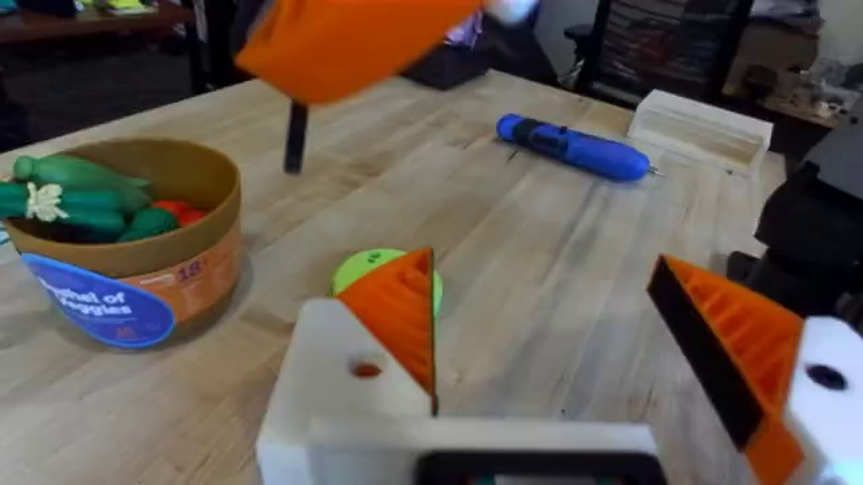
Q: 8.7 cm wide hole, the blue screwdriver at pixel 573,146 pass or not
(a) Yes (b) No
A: (a) Yes
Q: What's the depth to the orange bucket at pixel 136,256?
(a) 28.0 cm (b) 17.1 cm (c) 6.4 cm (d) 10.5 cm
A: (a) 28.0 cm
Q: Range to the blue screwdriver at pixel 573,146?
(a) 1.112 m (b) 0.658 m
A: (b) 0.658 m
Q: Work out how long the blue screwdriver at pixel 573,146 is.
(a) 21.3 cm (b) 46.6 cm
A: (a) 21.3 cm
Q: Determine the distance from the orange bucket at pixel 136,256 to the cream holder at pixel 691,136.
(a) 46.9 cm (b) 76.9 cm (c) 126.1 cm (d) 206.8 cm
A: (b) 76.9 cm
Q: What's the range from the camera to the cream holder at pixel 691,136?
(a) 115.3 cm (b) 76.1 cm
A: (b) 76.1 cm
